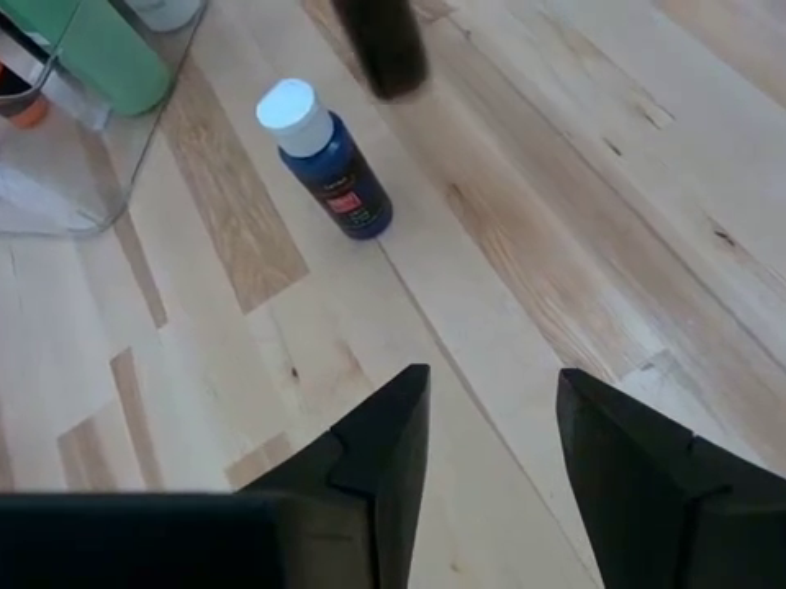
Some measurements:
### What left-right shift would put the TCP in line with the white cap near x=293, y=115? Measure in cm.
Left: 7.5 cm.

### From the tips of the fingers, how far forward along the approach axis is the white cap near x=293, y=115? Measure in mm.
About 138 mm.

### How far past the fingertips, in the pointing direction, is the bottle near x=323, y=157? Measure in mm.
About 152 mm.

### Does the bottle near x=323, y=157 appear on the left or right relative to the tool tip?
Left.

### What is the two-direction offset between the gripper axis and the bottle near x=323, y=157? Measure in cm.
Left: 6.8 cm, up: 3.1 cm.

